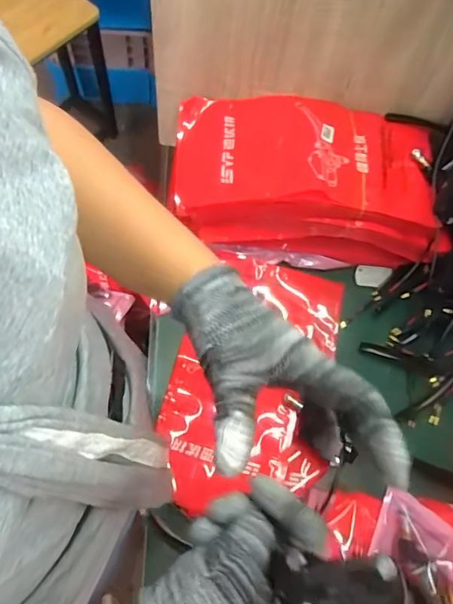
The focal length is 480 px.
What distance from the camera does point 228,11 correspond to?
0.52 m

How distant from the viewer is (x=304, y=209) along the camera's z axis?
0.59 m

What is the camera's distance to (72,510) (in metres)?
0.30

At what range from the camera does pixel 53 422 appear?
21.4cm

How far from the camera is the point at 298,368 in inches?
11.59

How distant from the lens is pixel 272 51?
0.57m

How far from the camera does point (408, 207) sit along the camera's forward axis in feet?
1.95

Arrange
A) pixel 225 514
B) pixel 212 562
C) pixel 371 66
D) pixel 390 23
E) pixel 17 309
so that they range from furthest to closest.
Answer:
1. pixel 371 66
2. pixel 390 23
3. pixel 225 514
4. pixel 212 562
5. pixel 17 309

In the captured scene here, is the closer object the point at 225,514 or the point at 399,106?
the point at 225,514

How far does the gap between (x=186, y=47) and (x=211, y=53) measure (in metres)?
0.03

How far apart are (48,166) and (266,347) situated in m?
0.16

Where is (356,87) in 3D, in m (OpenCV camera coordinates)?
(0.167, -0.281, 0.622)

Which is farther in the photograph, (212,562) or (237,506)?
(237,506)

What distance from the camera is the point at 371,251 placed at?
25.76 inches

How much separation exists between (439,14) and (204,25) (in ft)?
0.84

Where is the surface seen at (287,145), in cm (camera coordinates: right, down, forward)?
(7.4, -19.9, 60.0)

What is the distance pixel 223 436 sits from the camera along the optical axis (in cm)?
27.2

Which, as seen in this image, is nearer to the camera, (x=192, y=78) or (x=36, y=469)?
(x=36, y=469)

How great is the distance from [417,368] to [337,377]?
0.40 m

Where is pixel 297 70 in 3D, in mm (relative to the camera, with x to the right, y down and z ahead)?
(87, -294, 598)

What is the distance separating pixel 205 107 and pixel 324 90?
15.8 cm

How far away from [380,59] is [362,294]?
299 mm

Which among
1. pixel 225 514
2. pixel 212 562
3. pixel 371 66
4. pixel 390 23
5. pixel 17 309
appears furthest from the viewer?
pixel 371 66
